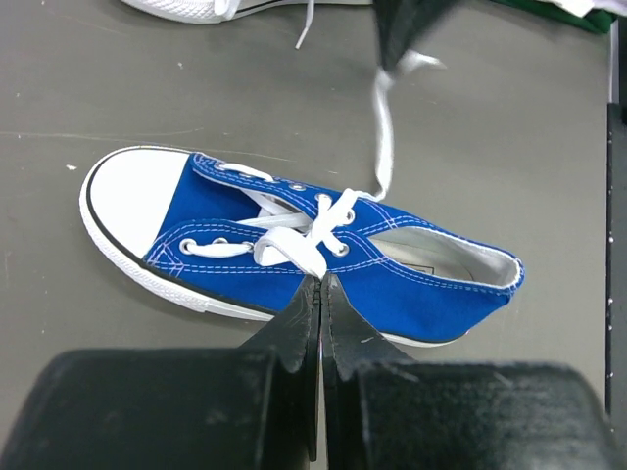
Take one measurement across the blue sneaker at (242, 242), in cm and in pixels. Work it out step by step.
True size ≈ 24.2 cm
Opposite edges: (80, 204), (503, 305)
Size in pixels = sqrt((503 - 80)^2 + (305 - 204)^2) = 435 px
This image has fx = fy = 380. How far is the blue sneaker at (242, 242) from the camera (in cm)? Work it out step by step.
Depth = focal length * true size / size in pixels = 380 * 24.2 / 435 = 21.1 cm
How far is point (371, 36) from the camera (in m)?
0.346
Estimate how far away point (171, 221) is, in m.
0.214
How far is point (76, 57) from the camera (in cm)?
28.4
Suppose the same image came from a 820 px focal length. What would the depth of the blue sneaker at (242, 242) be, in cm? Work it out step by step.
Depth = focal length * true size / size in pixels = 820 * 24.2 / 435 = 45.6 cm
